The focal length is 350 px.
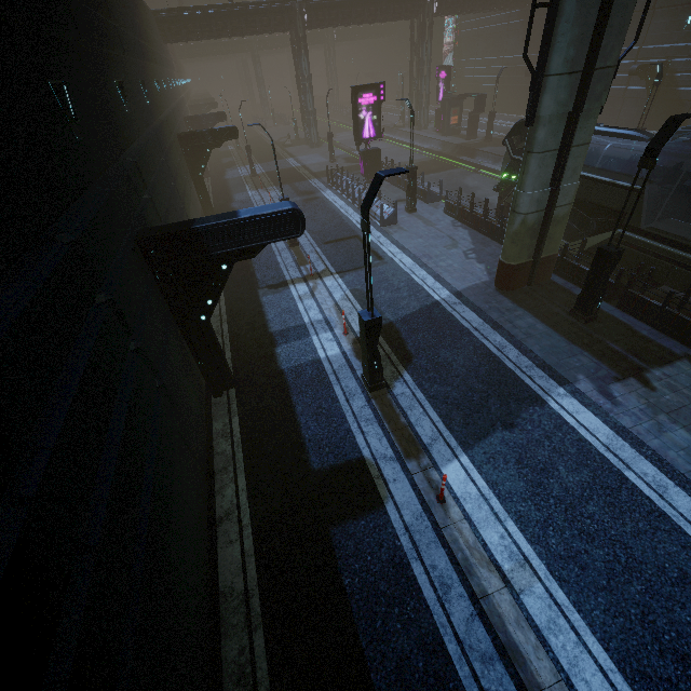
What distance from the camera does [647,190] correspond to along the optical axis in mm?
11312

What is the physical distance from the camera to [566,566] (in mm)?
6238

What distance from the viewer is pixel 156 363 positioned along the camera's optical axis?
6410 mm

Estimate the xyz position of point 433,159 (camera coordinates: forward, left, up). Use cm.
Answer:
(3488, -888, 1880)

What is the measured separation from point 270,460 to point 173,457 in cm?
292

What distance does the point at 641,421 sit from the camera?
329 inches

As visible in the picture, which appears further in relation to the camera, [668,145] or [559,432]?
[668,145]

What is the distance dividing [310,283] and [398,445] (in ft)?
29.3

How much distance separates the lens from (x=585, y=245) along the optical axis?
13.4 meters

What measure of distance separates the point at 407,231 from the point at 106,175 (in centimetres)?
1417

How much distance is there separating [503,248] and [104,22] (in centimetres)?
1437

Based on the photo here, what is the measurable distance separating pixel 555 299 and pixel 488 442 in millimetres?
7165

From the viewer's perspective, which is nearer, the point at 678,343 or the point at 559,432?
the point at 559,432

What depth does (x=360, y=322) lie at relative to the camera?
877 centimetres

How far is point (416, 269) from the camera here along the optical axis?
50.1ft

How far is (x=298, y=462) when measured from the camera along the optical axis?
8375 millimetres

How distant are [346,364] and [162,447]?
623 centimetres

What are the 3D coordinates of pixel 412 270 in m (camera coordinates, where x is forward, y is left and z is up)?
(15.23, -2.98, 3.31)

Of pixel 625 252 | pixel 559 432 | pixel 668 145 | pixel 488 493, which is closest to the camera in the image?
pixel 488 493

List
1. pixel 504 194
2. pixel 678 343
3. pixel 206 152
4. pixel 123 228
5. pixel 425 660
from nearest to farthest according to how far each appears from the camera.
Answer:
1. pixel 425 660
2. pixel 123 228
3. pixel 678 343
4. pixel 504 194
5. pixel 206 152

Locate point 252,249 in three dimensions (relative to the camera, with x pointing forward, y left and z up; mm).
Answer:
(8320, 2249, 2301)

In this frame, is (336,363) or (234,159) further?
(234,159)

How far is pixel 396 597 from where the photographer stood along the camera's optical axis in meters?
6.11
